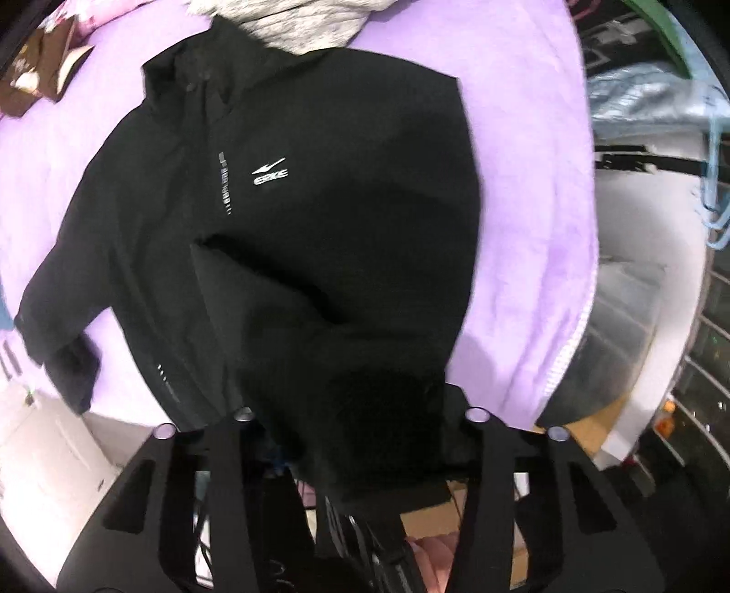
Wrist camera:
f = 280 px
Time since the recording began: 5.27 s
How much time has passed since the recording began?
5.27 s
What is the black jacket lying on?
The black jacket is lying on a light purple cloth.
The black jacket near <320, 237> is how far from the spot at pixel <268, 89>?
Roughly 22.1cm.
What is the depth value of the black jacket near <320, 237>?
Looks like 35.6cm.
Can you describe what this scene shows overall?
A dark garment with a high collar is spread out on a light purple cloth, with part of it bunched up near the gripper. Other household items and fabrics are visible around the edges. The black jaws of a gripper show at the bottom of the photo.
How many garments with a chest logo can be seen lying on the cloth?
Just one
